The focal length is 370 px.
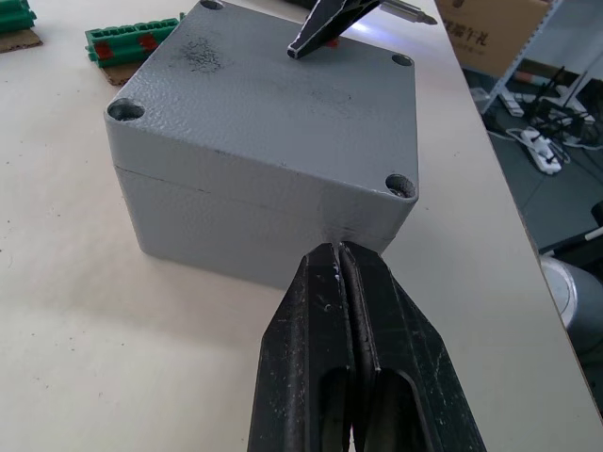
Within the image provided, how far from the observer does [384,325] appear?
0.214 ft

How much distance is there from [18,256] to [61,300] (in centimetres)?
2.2

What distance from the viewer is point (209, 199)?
9.8 centimetres

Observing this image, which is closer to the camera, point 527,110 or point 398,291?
point 398,291

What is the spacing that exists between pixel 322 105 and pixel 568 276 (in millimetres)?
285

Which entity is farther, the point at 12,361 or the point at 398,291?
the point at 12,361

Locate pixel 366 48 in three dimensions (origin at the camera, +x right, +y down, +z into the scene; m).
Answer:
(0.021, -0.058, 0.122)

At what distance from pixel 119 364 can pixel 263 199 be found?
0.065m

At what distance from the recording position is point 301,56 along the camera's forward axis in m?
0.117

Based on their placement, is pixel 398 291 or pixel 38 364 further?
pixel 38 364

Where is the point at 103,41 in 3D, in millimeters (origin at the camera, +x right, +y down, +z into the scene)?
(-90, -82, 165)

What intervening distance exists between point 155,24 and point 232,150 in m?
0.136

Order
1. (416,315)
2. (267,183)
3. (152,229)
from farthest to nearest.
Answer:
(152,229) → (267,183) → (416,315)

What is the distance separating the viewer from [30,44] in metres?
0.176

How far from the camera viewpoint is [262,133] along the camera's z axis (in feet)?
0.303

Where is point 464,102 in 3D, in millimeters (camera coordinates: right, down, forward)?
(107, -81, 244)

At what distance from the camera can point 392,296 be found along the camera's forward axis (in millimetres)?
75

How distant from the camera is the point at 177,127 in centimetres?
8.6

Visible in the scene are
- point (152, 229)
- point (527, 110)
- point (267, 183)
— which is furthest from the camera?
point (527, 110)

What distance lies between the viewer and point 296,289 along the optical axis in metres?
0.082

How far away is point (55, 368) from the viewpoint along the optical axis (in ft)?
0.336

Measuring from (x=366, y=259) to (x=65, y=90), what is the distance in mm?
160
